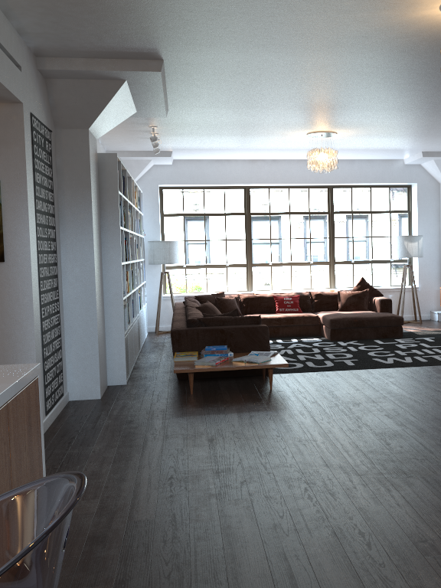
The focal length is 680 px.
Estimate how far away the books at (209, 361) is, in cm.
677.9
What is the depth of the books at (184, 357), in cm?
707.1
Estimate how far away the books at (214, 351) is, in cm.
718.7
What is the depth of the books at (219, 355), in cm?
718.6
